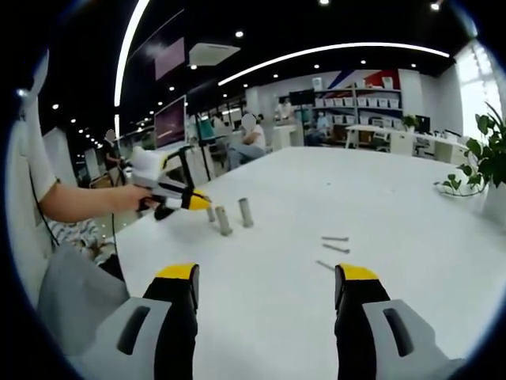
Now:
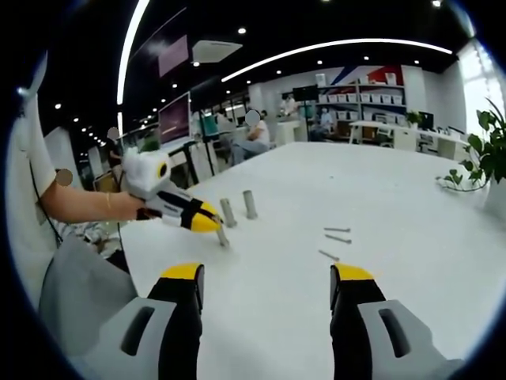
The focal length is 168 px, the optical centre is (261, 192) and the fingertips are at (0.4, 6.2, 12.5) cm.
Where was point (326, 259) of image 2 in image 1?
[324, 269]
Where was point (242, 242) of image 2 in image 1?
[237, 249]
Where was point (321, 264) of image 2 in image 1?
[319, 273]
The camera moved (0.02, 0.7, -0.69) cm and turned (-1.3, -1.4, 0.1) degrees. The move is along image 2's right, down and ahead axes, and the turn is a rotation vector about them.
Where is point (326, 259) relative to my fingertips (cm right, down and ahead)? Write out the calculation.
Match in image 1: (324, 269)
Lens distortion: too large to triangulate
Depth ≈ 23.6 cm
Right of the camera ≈ 10.3 cm
Down from the camera ≈ 10.6 cm
From the fingertips = (right, down, depth) - fingertips = (10.3, 10.6, 23.6) - (0.4, 6.2, 12.5) = (9.9, 4.4, 11.1) cm
Between the fingers? no
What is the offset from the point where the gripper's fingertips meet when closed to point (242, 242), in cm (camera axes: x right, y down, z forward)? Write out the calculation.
Match in image 1: (237, 249)
Lens distortion: small
With the camera's turn undone = (237, 249) rotated by (1.3, 1.4, -0.1) degrees = (241, 245)
Disparity in y = 245 - 242 = 3 px, too small to triangulate
Depth ≈ 31.1 cm
Right of the camera ≈ -3.7 cm
Down from the camera ≈ 9.6 cm
From the fingertips = (right, down, depth) - fingertips = (-3.7, 9.6, 31.1) - (0.4, 6.2, 12.5) = (-4.1, 3.4, 18.6) cm
Between the fingers? no
